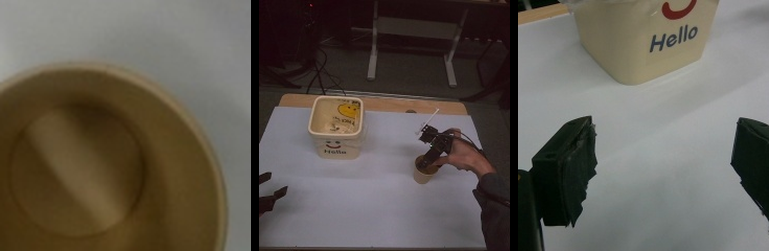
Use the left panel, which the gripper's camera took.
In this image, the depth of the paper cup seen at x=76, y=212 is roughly 19.6 cm.
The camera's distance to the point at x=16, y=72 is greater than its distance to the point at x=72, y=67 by 8.1 cm.
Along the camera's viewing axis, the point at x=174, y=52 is 19.8 cm out.
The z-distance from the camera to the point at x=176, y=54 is 19.8 cm.
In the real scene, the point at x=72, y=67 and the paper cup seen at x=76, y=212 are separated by 9.8 cm, point to point.
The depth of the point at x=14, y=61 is 19.2 cm.
